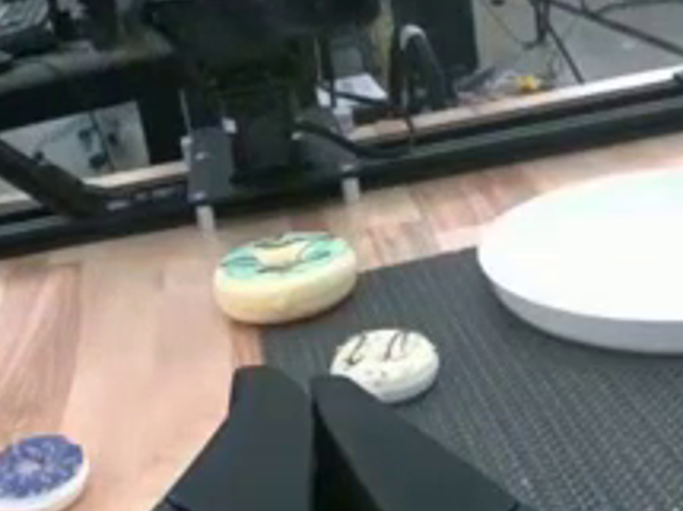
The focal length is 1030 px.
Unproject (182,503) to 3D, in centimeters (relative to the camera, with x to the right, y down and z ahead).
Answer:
(-1.2, 1.8, 7.5)

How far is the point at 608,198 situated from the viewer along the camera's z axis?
0.620 meters

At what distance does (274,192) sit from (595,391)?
34.2 cm

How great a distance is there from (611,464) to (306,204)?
39.2 cm

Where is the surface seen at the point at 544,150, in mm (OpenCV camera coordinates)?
(144, -77, 774)

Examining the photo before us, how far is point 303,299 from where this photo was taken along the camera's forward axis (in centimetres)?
55.8

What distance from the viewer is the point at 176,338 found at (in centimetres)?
57.3

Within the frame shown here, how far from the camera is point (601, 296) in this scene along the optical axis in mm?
532

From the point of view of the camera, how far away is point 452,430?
445 millimetres

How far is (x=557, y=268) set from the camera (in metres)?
0.564

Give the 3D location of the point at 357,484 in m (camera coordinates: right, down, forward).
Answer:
(0.001, 0.018, 0.082)

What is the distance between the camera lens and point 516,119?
0.812m

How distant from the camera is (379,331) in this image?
1.782ft

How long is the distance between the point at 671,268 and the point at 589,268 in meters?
0.040

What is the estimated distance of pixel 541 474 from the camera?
16.04 inches
